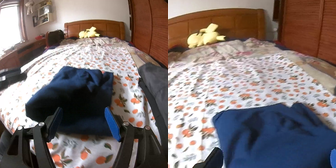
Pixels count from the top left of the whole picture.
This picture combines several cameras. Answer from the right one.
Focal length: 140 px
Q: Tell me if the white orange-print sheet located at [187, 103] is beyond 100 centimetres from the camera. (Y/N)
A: N.
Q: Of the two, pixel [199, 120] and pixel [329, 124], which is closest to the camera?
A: pixel [329, 124]
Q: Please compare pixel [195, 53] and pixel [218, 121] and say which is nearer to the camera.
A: pixel [218, 121]
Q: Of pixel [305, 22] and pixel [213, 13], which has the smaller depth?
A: pixel [305, 22]
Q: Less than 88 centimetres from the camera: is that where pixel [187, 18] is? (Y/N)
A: N.
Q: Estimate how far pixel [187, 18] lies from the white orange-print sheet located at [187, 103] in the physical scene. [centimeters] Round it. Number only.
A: 160
